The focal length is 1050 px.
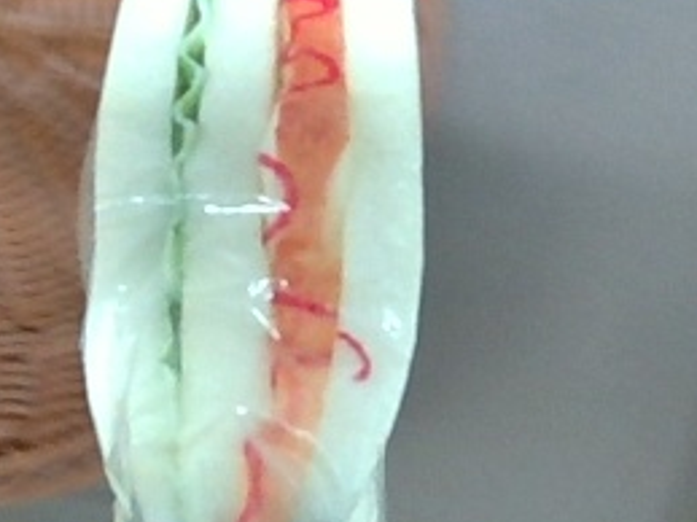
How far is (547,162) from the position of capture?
0.335 m

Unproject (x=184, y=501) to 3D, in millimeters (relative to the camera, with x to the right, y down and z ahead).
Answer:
(-21, 30, 132)

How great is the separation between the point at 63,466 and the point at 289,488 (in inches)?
7.47

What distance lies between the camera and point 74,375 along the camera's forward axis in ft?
1.040

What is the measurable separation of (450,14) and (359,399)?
0.208 metres

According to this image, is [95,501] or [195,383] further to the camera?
[95,501]

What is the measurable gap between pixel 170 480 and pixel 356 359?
2.8 cm

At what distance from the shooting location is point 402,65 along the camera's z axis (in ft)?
0.520

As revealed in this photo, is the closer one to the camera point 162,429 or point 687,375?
point 162,429

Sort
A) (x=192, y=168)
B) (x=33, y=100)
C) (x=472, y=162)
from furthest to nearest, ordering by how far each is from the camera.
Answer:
(x=472, y=162) > (x=33, y=100) > (x=192, y=168)

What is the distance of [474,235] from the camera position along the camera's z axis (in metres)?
0.342

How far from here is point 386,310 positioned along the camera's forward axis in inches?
5.60

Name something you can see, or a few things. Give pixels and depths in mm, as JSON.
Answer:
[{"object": "wrapped sandwich", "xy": [254, 310], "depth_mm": 141}]

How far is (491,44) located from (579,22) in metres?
0.028

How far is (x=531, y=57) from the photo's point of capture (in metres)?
0.324

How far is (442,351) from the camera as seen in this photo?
35.4 centimetres

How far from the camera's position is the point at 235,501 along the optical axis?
130 millimetres

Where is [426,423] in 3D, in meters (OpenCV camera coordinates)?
(0.026, 0.055, 0.362)
